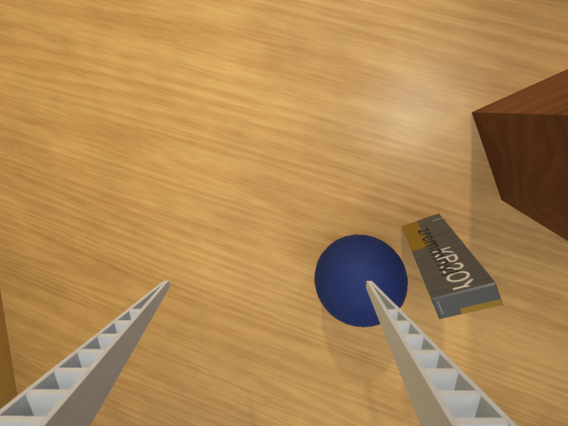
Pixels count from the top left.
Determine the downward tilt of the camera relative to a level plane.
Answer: Roughly 67°.
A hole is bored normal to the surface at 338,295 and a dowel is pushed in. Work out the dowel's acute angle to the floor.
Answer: Roughly 64°.
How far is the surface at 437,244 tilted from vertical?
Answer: Roughly 0°.
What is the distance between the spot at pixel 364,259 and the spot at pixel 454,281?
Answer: Roughly 55 millimeters.
